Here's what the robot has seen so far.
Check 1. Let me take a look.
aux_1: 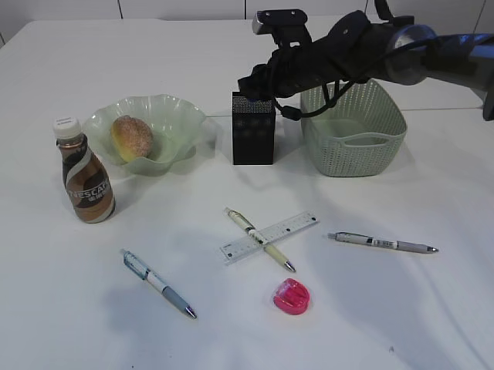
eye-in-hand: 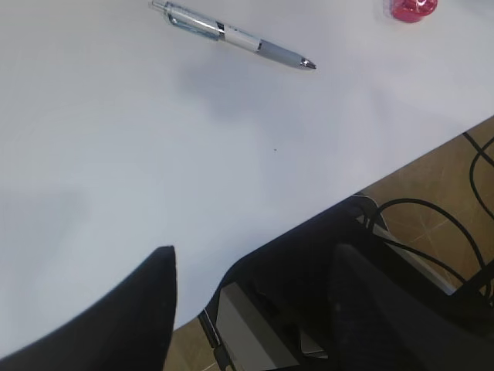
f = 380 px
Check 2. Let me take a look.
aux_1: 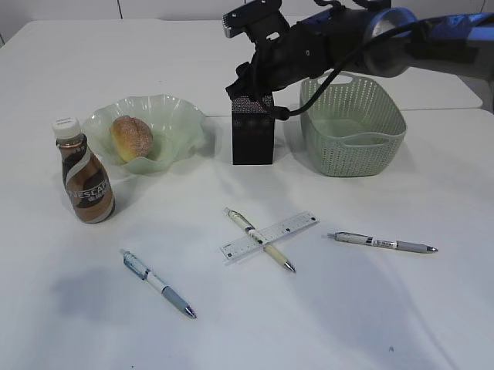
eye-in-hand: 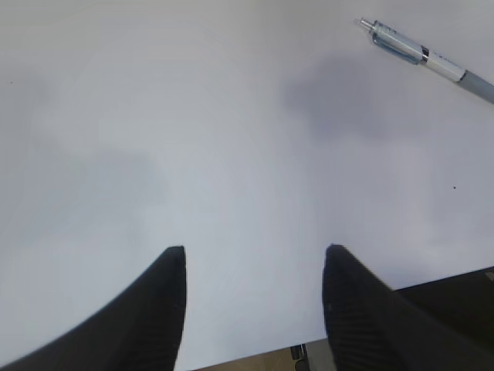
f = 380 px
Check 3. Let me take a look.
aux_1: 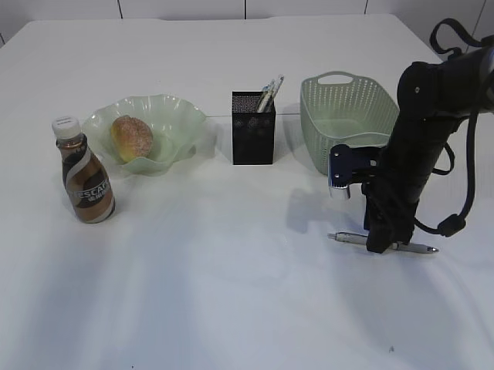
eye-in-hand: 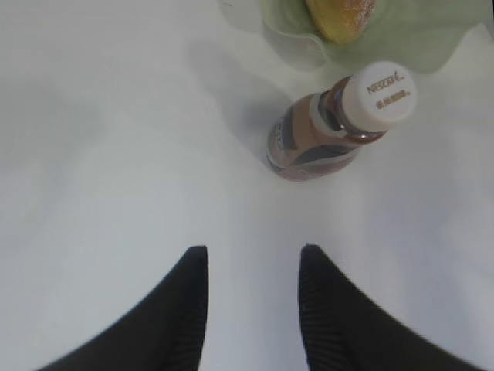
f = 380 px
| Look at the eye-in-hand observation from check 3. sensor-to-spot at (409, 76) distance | 7.2 inches |
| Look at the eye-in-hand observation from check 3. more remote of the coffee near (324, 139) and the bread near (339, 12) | The bread |
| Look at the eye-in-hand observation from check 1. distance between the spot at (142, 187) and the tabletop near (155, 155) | 1.1 inches |
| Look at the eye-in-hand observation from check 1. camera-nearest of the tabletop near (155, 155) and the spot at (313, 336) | The tabletop near (155, 155) |
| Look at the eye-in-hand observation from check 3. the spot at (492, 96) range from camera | 15.2 inches |
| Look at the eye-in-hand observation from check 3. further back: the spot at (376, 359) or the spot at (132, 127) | The spot at (132, 127) |
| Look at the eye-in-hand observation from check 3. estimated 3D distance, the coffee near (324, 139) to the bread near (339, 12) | 5.5 inches |
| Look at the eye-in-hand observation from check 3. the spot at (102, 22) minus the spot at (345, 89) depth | 5.5 inches |
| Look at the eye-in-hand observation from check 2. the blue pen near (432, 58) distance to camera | 12.5 inches |
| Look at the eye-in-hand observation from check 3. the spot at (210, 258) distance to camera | 12.7 inches |
